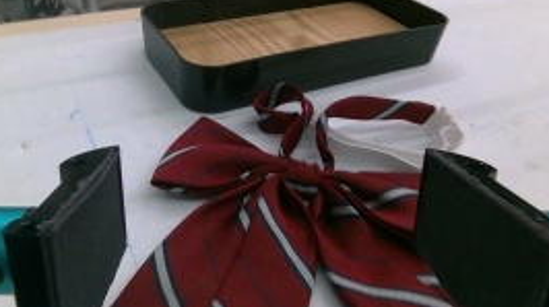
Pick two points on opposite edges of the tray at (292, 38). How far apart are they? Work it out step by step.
Actual size ≈ 20.8 cm
Edges: (151, 63), (444, 17)
Size in pixels = sqrt((444 - 151)^2 + (63 - 17)^2) = 297 px
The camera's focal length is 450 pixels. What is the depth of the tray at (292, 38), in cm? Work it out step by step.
Depth = focal length * actual size / size in pixels = 450 * 20.8 / 297 = 31.5 cm
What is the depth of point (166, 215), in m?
0.20
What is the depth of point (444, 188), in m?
0.09
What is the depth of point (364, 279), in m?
0.17
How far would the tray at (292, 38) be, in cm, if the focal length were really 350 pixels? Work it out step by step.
Depth = focal length * actual size / size in pixels = 350 * 20.8 / 297 = 24.5 cm
